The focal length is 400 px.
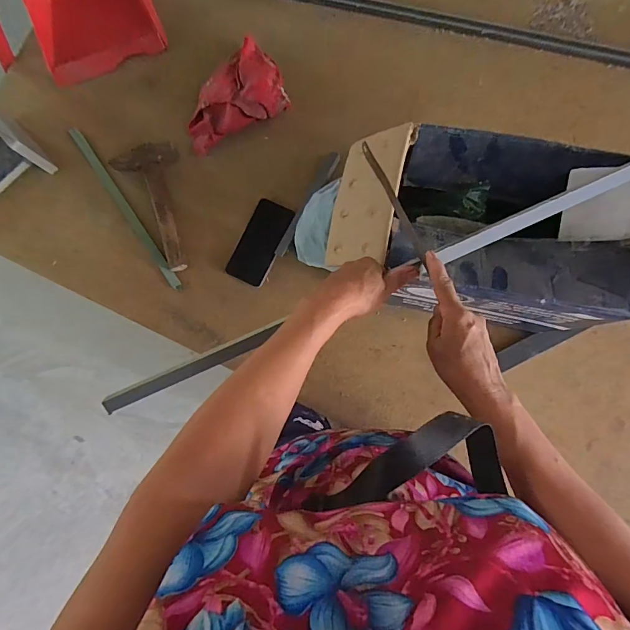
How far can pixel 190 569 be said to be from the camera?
0.201 m

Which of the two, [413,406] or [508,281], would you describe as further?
[413,406]

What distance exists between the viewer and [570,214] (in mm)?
509

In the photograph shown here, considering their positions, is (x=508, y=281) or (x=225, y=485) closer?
(x=225, y=485)

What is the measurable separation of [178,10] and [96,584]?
89.0 cm

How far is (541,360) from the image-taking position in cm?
67.9

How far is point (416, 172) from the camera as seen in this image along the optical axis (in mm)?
540

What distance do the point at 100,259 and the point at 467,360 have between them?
2.165 feet

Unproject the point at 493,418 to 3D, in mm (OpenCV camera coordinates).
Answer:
(167, 97, 372)

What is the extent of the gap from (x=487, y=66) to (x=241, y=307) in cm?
62.2

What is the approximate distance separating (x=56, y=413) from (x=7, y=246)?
2.327ft

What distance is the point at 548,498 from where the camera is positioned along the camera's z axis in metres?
0.335

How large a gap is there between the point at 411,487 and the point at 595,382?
541 millimetres

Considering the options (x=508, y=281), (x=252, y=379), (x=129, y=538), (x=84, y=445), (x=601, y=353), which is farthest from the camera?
(x=84, y=445)

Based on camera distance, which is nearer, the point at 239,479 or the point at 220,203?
the point at 239,479

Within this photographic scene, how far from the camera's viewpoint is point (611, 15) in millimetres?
721

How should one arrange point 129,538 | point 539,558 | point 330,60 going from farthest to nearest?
point 330,60 → point 129,538 → point 539,558

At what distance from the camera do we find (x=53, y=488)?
1.178 metres

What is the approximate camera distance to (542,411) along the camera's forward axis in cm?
67.1

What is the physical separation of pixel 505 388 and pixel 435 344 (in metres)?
0.078

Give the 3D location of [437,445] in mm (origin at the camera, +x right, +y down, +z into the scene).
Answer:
(91, 98, 297)

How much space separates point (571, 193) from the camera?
1.558 feet

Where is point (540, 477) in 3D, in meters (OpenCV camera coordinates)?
(0.195, 0.141, 0.343)
